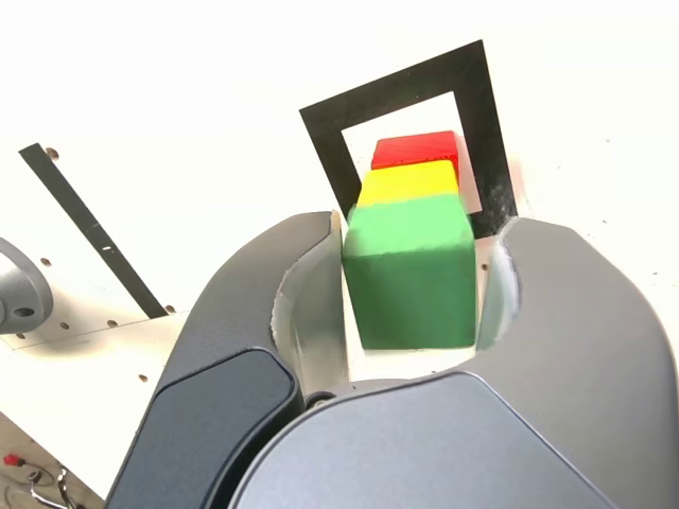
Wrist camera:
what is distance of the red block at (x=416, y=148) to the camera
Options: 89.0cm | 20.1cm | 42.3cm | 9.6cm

20.1cm

